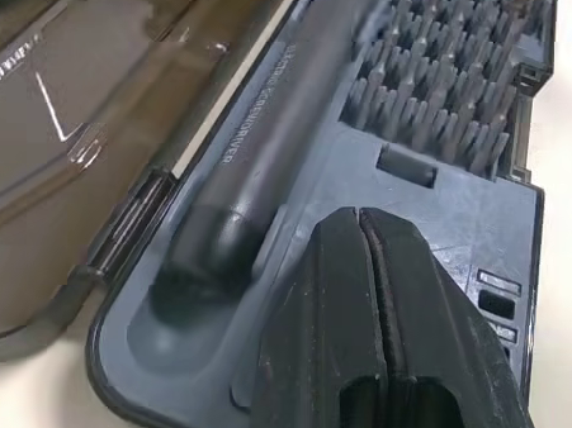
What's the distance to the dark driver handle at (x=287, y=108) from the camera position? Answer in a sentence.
The distance from the camera to the dark driver handle at (x=287, y=108) is 11.3 centimeters.
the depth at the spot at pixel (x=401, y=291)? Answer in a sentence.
The z-distance from the camera to the spot at pixel (x=401, y=291) is 6.6 centimeters.
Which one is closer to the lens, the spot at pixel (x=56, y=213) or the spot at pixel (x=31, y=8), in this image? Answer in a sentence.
In this photo, of the spot at pixel (x=56, y=213) and the spot at pixel (x=31, y=8), the one closer to the camera is the spot at pixel (x=56, y=213).
